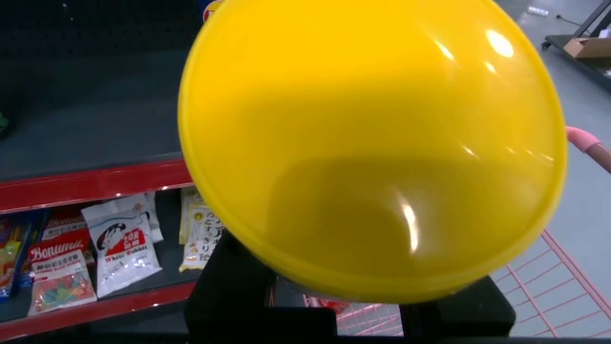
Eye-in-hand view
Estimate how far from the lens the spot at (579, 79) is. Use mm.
Maybe 2163 mm.
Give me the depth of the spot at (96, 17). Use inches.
It's about 21 in away.
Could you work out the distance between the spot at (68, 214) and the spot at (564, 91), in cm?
Close to 274 cm.
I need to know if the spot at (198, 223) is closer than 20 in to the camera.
No.
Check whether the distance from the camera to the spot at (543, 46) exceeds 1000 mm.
Yes.
